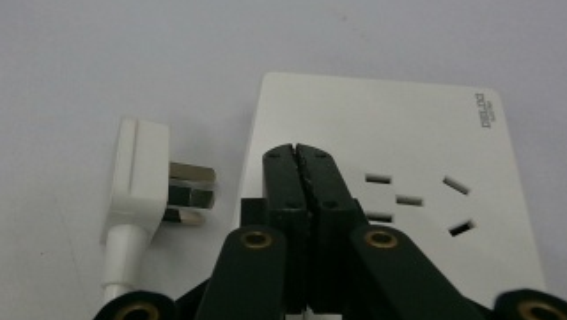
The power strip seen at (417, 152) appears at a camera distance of 12.5 centimeters.
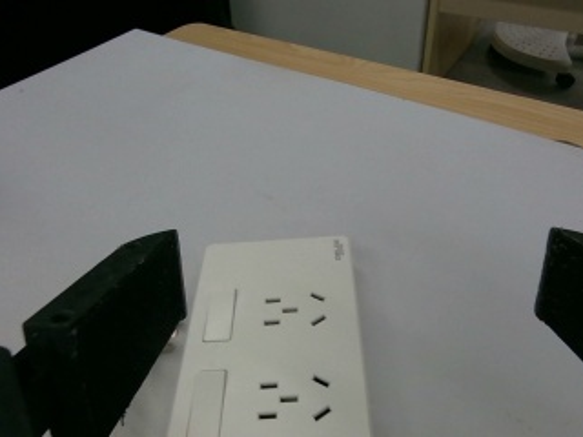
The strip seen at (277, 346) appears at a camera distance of 18.8 centimeters.
